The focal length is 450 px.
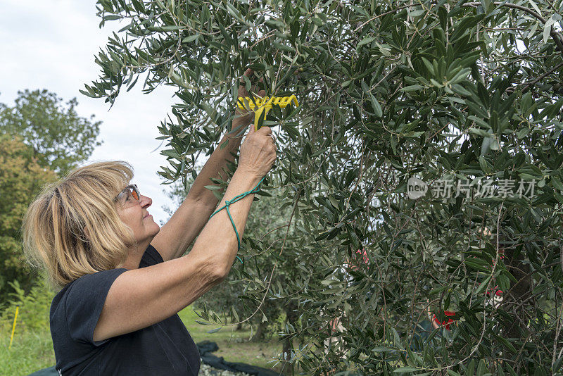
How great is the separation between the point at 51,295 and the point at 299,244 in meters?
12.5

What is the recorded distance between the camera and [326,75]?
5.46 feet

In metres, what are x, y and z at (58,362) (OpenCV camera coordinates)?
(-0.86, 0.68, 1.74)

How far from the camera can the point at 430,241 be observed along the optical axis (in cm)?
212

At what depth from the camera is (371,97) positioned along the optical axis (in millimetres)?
1391

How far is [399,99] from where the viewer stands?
1.92 m

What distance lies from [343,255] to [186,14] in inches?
46.0

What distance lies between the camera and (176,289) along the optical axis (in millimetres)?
1550

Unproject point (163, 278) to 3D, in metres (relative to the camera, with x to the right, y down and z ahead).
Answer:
(-0.40, 0.31, 1.52)

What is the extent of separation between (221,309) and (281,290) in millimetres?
7324

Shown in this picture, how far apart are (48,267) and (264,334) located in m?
9.20

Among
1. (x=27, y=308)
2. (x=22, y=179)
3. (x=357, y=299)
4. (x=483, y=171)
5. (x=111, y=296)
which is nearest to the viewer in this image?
(x=483, y=171)

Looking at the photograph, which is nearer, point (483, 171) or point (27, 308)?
point (483, 171)

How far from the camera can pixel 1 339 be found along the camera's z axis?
940 centimetres

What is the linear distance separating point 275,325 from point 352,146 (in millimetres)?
8249

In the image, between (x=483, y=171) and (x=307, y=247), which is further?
(x=307, y=247)

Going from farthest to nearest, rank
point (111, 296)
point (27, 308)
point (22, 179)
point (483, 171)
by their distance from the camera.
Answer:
point (22, 179) → point (27, 308) → point (111, 296) → point (483, 171)

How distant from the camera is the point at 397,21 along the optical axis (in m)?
1.47

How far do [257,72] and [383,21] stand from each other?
0.46 m

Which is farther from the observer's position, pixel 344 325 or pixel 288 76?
pixel 344 325

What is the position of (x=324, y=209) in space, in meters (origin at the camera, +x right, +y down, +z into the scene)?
(0.16, 0.08, 1.67)

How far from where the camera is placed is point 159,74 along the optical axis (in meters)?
1.81

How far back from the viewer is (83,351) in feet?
5.48
